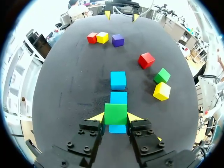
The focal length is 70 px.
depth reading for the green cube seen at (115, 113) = 9 centimetres
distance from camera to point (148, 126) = 7 centimetres
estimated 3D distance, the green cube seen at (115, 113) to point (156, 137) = 6 centimetres
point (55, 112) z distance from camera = 14 centimetres
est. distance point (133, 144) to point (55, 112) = 20 centimetres
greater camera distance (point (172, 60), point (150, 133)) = point (172, 60)
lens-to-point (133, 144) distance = 6 centimetres
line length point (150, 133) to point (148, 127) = 1 centimetre
